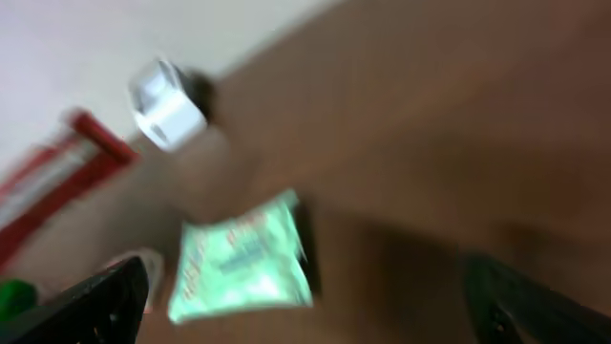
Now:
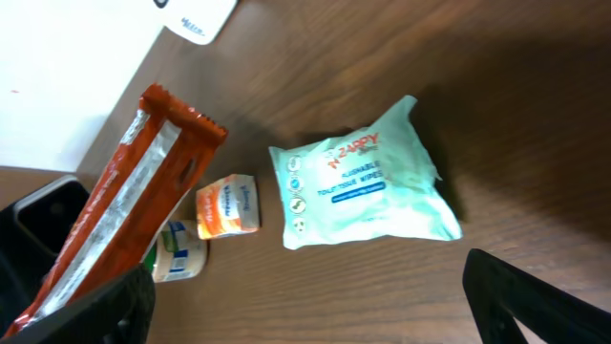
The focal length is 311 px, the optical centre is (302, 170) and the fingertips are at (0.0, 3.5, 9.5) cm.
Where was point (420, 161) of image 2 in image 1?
[292, 240]
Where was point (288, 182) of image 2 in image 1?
[190, 252]
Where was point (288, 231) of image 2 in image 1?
[177, 298]
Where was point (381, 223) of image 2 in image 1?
[253, 287]
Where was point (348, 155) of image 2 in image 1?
[243, 232]
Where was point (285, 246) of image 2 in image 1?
[169, 315]
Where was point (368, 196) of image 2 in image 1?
[249, 265]
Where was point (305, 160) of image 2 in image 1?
[209, 234]
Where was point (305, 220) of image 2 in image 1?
[194, 287]
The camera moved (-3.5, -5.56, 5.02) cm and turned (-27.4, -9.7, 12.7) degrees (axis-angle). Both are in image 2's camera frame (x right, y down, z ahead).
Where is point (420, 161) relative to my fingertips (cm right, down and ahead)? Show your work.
Match in image 1: (292, 240)
Lens distortion: small
Corrected for the turn = (292, 240) rotated by (27.4, 9.7, -12.7) degrees = (345, 84)
Parallax in y = 84 - 161 = -77 px
Pixels from centre = 84 - 170 = -86 px
Depth = (focal length × move down - pixels from centre × move ahead) / parallax = (311 × (-5.56) - (-86) × 5.02) / (-77) = (-1729.16 - (-431.72)) / (-77) = -1297.44 / (-77) = 16.8 cm
Right of the camera = (x - centre x) × depth / focal length = (420 - 302) × 16.8 / 311 = 6.4 cm
Down from the camera = (y - centre y) × depth / focal length = (161 - 170) × 16.8 / 311 = -0.5 cm
Offset = (right, down, depth) - fingertips = (6.4, -0.5, 16.8) - (0.0, 3.5, 9.5) = (6.4, -4.0, 7.3) cm
Would the fingertips close on that exact spot? no
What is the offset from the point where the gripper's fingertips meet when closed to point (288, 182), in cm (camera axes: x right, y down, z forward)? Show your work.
Match in image 1: (190, 252)
Lens distortion: small
Corrected for the turn = (190, 252) rotated by (27.4, 9.7, -12.7) degrees = (252, 117)
Parallax in y = 117 - 182 = -65 px
Pixels from centre = 117 - 170 = -53 px
Depth = (focal length × move down - pixels from centre × move ahead) / parallax = (311 × (-5.56) - (-53) × 5.02) / (-65) = (-1729.16 - (-266.06)) / (-65) = -1463.1 / (-65) = 22.5 cm
Right of the camera = (x - centre x) × depth / focal length = (288 - 302) × 22.5 / 311 = -1.0 cm
Down from the camera = (y - centre y) × depth / focal length = (182 - 170) × 22.5 / 311 = 0.9 cm
Offset = (right, down, depth) - fingertips = (-1.0, 0.9, 22.5) - (0.0, 3.5, 9.5) = (-1.0, -2.6, 13.0) cm
Would the fingertips close on that exact spot? no
